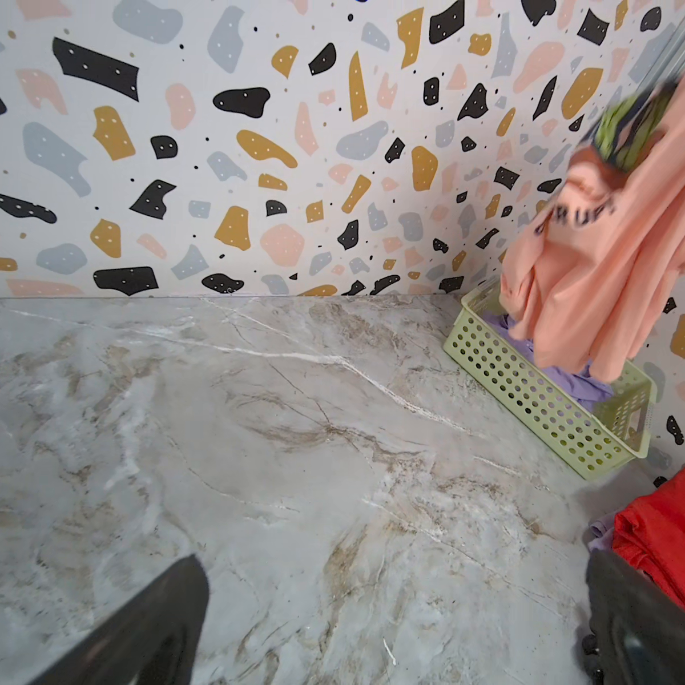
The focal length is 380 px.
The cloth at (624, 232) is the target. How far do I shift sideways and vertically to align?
18.8 cm to the right, 3.4 cm up
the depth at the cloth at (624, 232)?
31.2 cm
